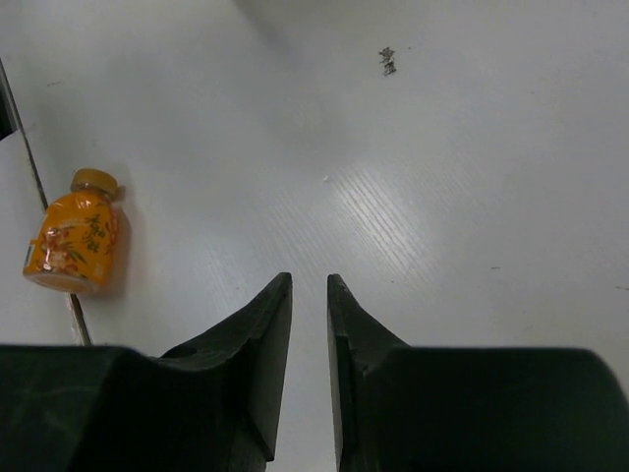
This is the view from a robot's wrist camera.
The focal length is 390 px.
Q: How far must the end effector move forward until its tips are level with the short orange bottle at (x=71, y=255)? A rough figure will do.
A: Approximately 5 inches.
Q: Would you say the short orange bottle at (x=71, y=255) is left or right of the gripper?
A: Confirmed: left.
